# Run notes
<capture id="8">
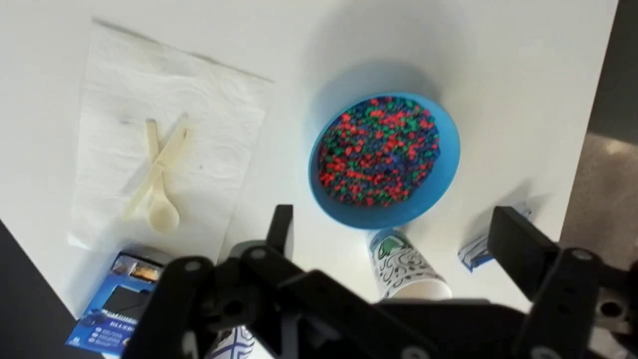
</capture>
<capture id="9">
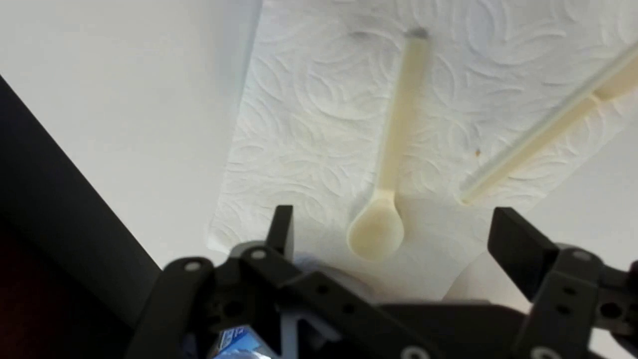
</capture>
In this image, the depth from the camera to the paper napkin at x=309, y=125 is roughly 19 centimeters.
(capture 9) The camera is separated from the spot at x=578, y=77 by 16 centimeters.
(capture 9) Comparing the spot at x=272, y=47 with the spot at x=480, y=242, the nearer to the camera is the spot at x=272, y=47.
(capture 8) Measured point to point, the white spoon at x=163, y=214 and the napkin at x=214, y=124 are 14 centimeters apart.
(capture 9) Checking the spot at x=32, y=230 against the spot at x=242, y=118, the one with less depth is the spot at x=242, y=118.
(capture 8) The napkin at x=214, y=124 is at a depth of 42 centimeters.
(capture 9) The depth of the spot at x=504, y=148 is 19 centimeters.
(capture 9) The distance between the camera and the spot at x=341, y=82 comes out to 17 centimeters.
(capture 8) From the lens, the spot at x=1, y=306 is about 73 centimeters away.
